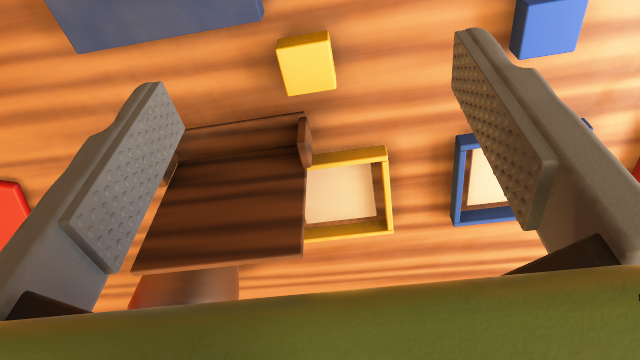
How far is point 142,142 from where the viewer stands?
124 millimetres

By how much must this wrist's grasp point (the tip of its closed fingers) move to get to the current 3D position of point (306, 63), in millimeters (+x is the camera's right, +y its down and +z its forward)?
(-8, -74, 215)

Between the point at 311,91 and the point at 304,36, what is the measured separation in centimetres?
5.1

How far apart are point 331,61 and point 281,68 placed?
0.05 m

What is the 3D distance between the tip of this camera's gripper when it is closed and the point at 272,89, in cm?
27.3

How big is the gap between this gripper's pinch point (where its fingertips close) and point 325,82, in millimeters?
236

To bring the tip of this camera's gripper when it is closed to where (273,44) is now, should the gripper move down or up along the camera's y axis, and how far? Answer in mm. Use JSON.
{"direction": "up", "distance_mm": 97}

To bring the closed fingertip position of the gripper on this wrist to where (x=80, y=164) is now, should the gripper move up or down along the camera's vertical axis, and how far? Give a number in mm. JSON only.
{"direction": "down", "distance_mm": 31}

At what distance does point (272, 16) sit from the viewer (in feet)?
1.16

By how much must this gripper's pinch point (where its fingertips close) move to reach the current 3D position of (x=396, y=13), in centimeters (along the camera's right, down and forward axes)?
(7.5, -11.8, 21.0)

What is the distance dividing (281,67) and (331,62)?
4.7cm

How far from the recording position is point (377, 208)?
20.66 inches

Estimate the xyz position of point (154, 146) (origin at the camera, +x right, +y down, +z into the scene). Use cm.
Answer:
(-5.6, -1.1, 12.9)

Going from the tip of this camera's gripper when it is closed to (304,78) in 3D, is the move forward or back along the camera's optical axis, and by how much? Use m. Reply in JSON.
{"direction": "forward", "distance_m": 0.226}

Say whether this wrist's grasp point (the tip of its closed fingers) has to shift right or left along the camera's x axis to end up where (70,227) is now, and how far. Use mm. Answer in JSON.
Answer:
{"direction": "left", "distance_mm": 55}

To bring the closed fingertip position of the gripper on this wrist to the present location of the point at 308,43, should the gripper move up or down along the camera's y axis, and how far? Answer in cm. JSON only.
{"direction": "up", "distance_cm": 8.8}

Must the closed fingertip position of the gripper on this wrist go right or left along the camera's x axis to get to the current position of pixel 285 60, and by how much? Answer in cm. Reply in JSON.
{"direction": "left", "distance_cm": 2.7}

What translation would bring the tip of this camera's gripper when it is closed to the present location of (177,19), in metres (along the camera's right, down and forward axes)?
(-0.120, -0.106, 0.193)

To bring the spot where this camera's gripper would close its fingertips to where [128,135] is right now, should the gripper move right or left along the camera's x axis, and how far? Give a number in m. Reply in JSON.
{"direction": "left", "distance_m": 0.054}

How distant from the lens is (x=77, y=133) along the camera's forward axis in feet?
1.46
